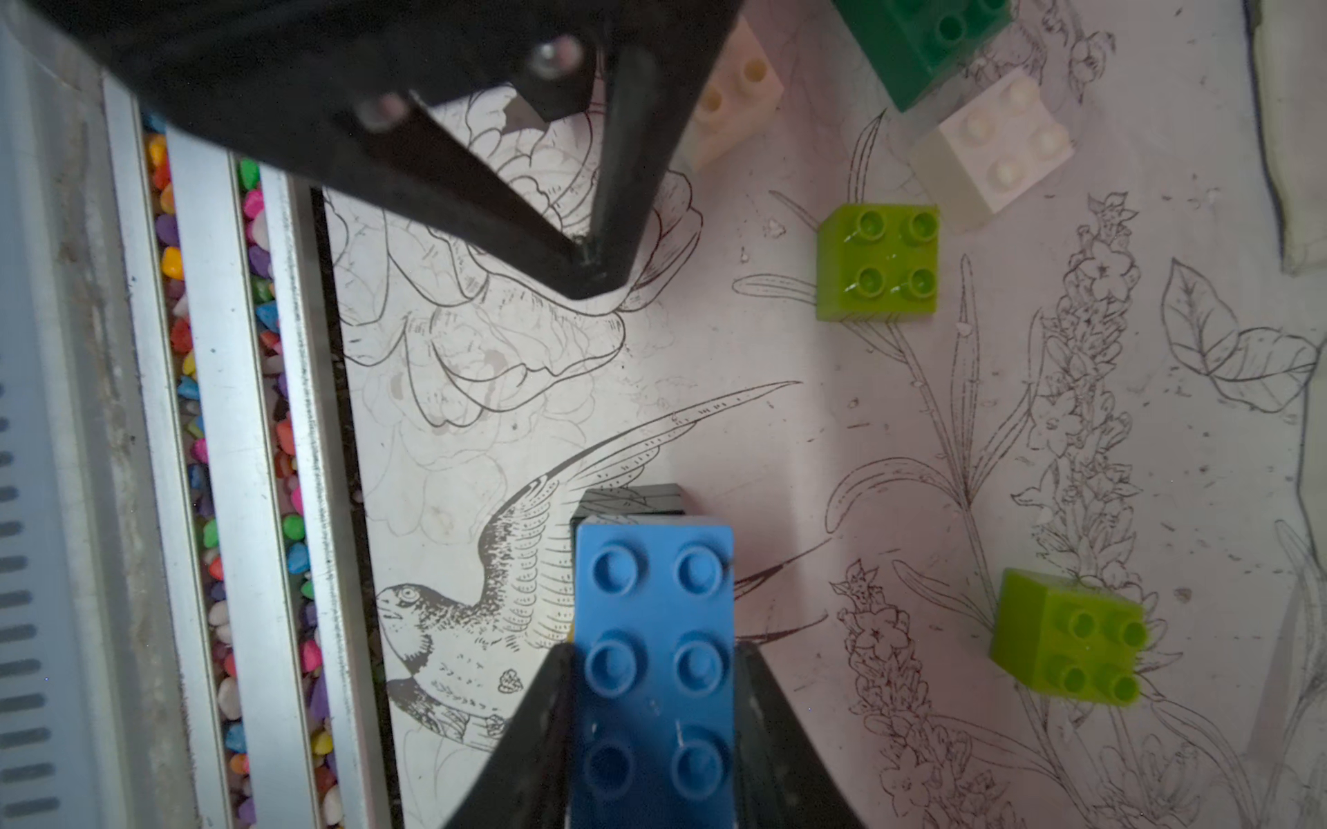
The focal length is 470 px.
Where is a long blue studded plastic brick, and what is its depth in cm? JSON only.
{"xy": [652, 761], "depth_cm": 8.3}
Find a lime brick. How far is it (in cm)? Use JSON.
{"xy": [1071, 634], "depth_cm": 14.3}
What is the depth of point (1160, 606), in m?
0.17
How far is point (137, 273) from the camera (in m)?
0.16
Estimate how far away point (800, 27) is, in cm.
16.4
